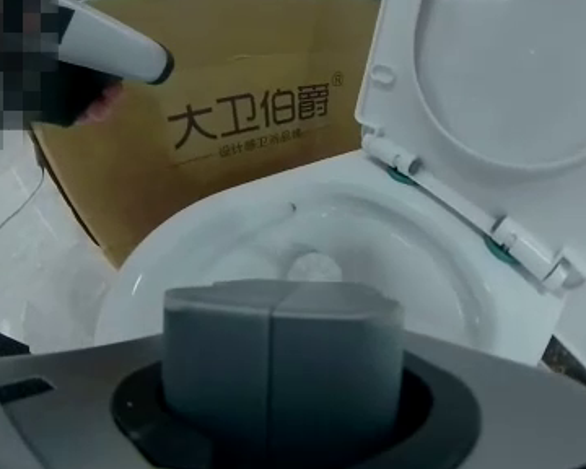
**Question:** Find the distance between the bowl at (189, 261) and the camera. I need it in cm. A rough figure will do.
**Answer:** It's roughly 28 cm from the lens.

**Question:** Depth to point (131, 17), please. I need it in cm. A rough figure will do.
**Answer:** It's 23 cm away.

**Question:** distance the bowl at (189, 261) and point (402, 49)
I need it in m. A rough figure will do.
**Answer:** It's about 0.36 m.

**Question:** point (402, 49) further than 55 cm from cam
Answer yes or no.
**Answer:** no

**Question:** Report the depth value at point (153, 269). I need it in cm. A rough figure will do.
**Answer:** The camera is 24 cm from point (153, 269).

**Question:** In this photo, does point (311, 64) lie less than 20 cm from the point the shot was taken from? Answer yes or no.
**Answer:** no

